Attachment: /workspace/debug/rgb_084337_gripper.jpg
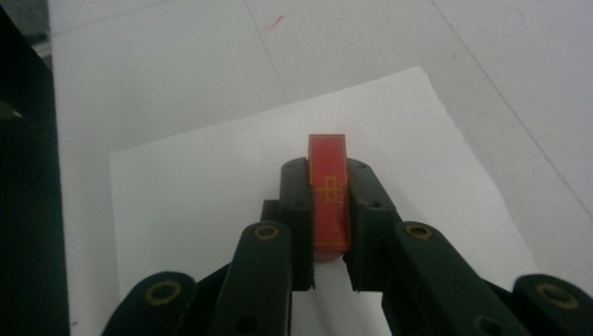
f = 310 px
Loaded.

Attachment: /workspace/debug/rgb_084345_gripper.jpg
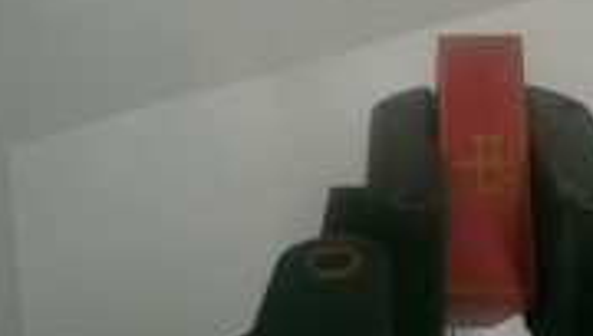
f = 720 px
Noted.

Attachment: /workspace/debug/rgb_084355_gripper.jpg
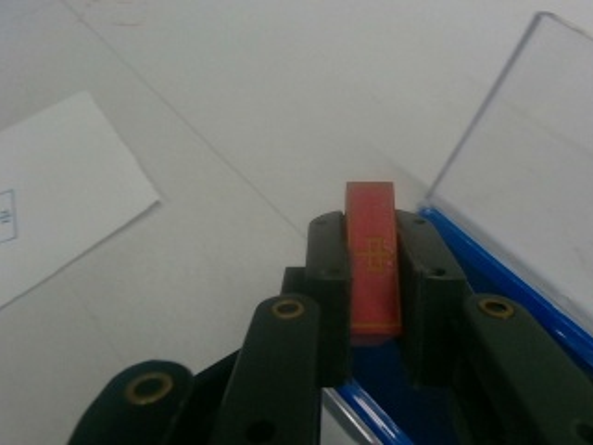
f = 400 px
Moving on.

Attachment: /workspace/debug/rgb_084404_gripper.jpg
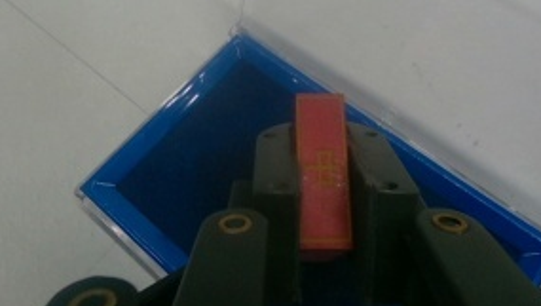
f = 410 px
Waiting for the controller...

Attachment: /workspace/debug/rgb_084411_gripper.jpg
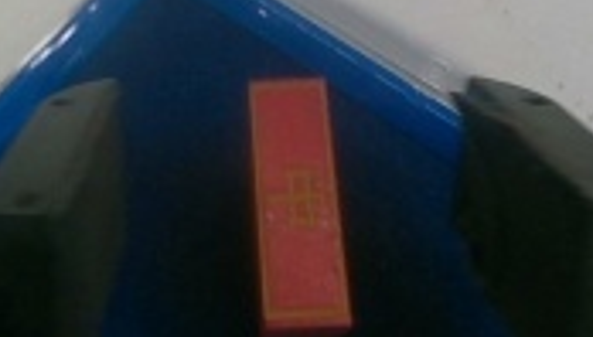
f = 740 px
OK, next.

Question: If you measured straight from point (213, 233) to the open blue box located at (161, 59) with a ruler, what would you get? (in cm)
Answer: ~3.7 cm

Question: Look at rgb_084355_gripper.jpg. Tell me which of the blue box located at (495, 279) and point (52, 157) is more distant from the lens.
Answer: Point (52, 157)

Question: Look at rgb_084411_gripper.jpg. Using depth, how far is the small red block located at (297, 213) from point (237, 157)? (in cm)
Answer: ~4.4 cm

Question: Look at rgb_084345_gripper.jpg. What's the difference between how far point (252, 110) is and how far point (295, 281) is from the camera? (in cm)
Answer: ~9.5 cm

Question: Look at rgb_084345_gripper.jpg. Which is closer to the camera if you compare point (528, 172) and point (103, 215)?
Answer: Point (528, 172)

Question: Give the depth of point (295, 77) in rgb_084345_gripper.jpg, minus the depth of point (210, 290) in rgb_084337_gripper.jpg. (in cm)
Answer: 10.2 cm

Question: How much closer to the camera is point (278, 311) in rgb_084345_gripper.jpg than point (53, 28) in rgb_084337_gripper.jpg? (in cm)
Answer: 10.0 cm

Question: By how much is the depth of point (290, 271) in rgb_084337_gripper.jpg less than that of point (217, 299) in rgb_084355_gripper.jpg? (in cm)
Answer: 11.6 cm

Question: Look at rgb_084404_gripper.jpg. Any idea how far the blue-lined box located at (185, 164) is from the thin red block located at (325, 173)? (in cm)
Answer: ~6.8 cm

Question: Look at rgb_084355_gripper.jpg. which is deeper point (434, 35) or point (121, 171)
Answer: Point (434, 35)

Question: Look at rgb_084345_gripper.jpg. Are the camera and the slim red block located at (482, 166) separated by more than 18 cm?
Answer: No

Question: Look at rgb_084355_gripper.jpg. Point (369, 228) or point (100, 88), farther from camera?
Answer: Point (100, 88)

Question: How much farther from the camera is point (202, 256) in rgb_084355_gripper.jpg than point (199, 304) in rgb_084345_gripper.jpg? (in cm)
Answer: 3.8 cm

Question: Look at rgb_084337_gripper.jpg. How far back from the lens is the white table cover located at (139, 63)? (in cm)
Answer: ~15.5 cm

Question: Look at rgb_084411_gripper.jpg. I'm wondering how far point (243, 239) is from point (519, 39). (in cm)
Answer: ~8.0 cm

